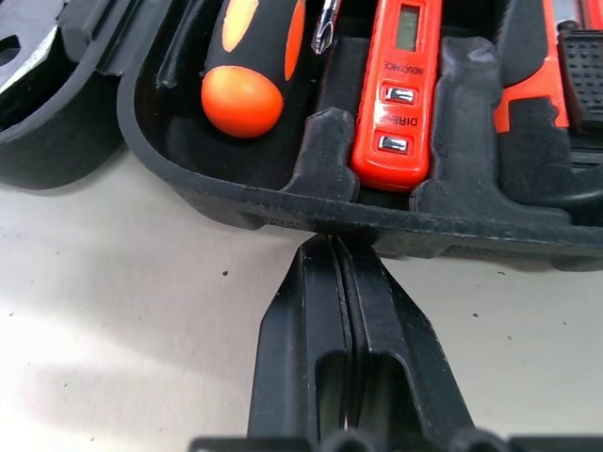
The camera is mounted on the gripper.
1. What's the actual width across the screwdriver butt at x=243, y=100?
Approximately 2.1cm.
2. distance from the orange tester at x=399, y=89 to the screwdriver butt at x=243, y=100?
Around 3.9cm.
